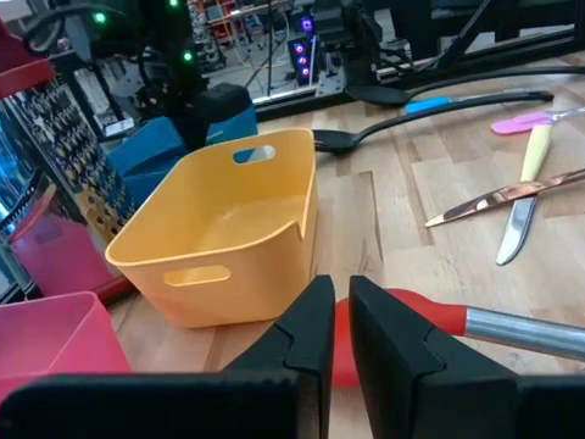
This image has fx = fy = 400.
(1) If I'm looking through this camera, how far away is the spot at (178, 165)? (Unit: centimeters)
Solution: 38.6
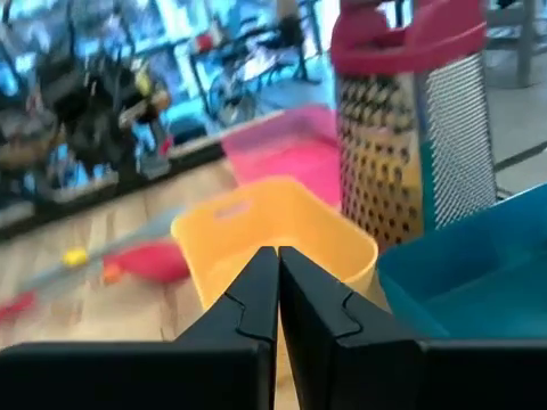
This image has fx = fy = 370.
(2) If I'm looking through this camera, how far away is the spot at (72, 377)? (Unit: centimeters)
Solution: 3.5
